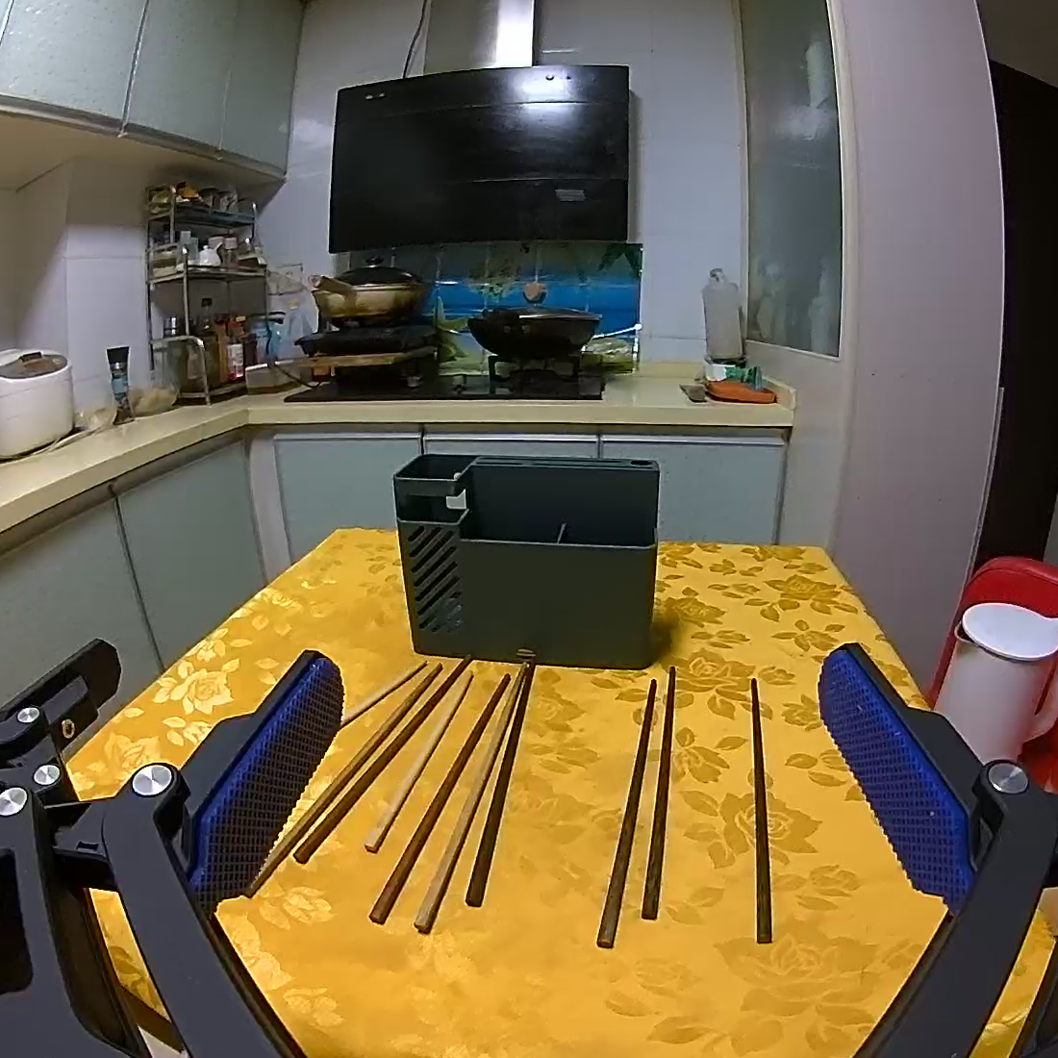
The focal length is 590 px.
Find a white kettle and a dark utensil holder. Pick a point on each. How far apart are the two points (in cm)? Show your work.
White kettle: at (1016, 657), depth ≈ 48.6 cm
Dark utensil holder: at (524, 557), depth ≈ 45.6 cm
Gap across the image ≈ 52.1 cm
Depth gap = 48.6 - 45.6 = 3.0 cm
Straight-line distance = √(gap across the image² + depth gap²) = √(52.1² + 3.0²) = 52.2 cm
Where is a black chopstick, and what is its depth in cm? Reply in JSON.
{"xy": [636, 783], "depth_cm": 34.9}
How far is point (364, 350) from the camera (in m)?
1.27
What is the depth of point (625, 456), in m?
1.18
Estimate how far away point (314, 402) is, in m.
1.23
